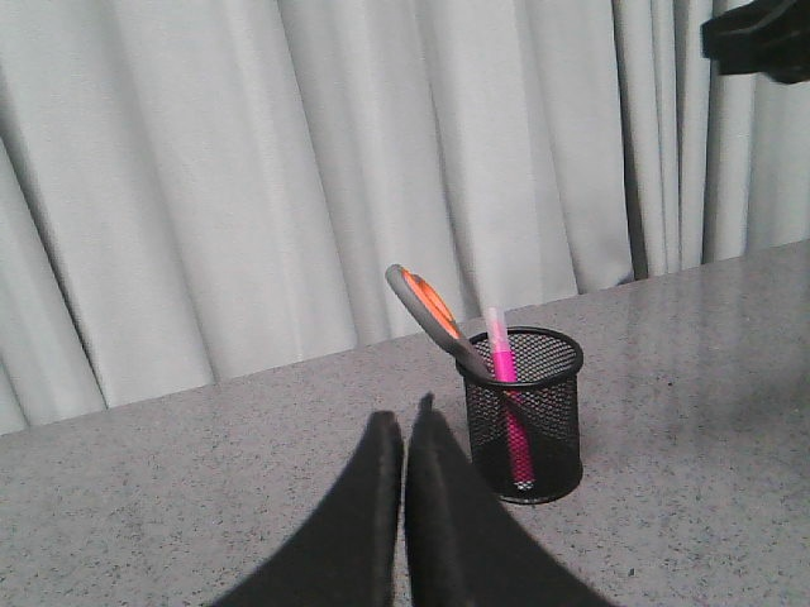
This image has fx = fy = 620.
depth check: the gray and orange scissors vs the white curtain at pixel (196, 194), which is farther the white curtain
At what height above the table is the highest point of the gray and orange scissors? 0.164 metres
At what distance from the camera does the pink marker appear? 0.454 metres
